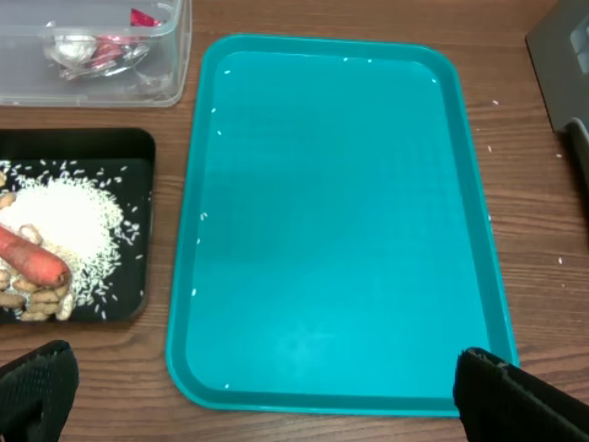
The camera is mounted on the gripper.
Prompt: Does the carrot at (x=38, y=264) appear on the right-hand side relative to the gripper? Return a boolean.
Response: False

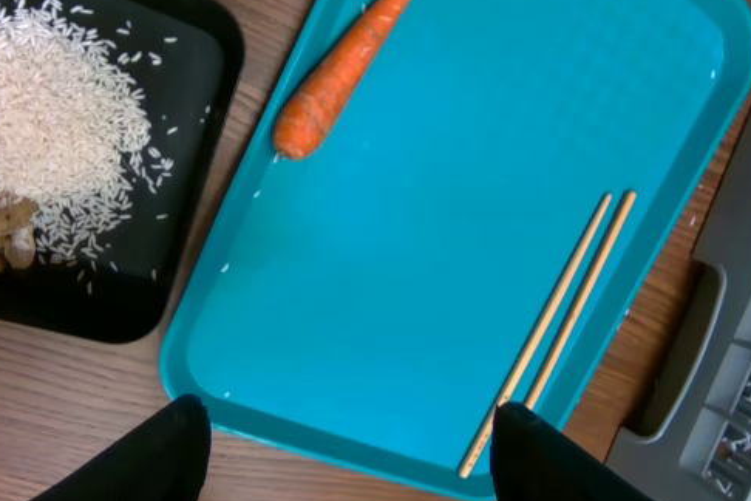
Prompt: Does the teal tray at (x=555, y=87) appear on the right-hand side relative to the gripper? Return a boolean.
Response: True

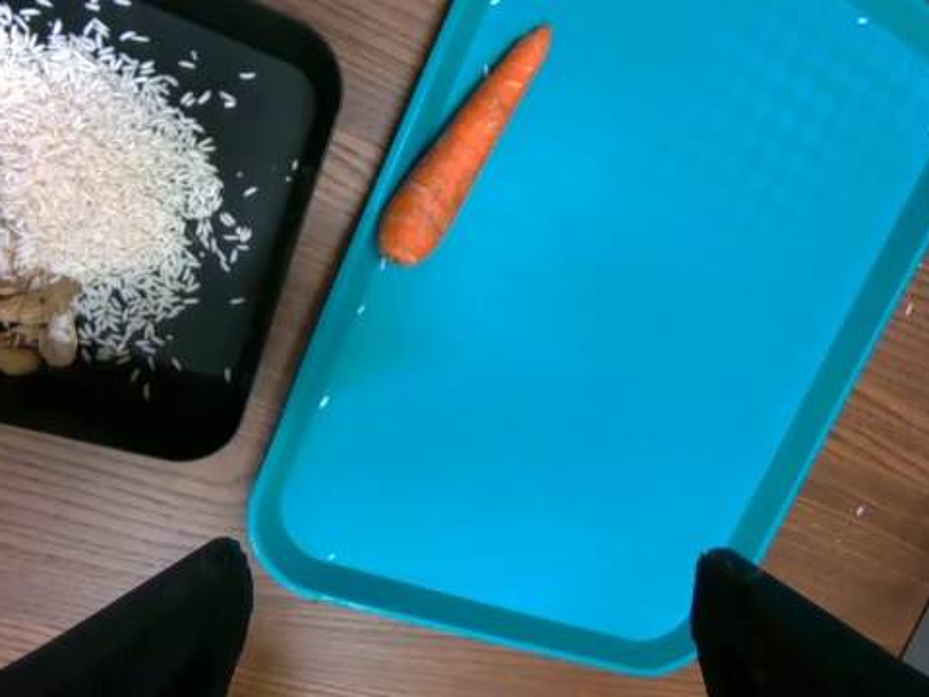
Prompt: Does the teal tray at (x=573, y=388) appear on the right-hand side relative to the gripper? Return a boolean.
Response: True

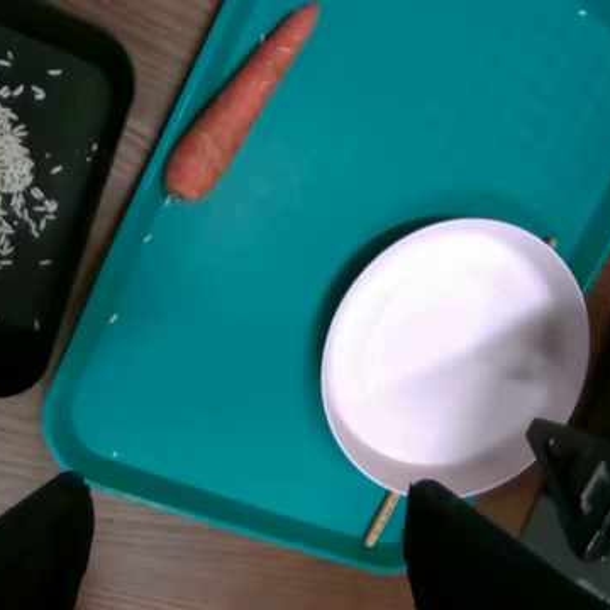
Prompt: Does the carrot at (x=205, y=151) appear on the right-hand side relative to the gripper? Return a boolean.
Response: False

